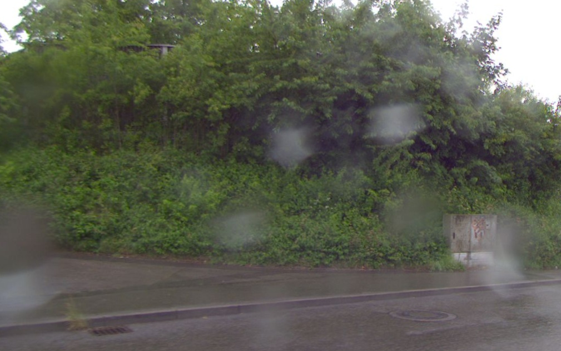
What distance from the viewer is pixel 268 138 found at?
1820 centimetres

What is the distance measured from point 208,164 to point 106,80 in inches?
156

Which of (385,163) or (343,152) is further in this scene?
(343,152)

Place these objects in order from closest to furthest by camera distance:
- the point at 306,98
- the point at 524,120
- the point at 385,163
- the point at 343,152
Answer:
the point at 385,163
the point at 306,98
the point at 343,152
the point at 524,120

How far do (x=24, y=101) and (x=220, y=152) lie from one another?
7.30 metres

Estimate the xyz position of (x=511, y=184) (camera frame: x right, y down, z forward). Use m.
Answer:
(9.44, 0.30, 21.38)

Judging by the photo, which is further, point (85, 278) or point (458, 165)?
point (458, 165)

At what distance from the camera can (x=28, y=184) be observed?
53.4 feet

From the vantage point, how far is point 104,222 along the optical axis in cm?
1492

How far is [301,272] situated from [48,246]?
6375 mm

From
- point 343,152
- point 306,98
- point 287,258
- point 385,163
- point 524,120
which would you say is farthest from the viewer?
point 524,120

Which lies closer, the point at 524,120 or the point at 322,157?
the point at 322,157

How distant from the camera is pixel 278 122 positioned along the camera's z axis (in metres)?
17.3

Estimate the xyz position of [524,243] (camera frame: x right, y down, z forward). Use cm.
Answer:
(796, 211, 1696)

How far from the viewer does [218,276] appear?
47.1 ft

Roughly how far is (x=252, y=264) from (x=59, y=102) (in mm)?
7830

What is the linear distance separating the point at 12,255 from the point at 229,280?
479cm

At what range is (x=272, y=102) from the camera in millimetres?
16753

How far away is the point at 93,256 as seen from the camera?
43.5ft

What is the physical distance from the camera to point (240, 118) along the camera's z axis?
1900 centimetres

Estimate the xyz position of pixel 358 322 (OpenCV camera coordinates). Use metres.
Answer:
(2.09, 3.81, 14.40)

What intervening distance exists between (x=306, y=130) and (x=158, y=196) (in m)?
5.07

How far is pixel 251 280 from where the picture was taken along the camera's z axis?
14.5 m
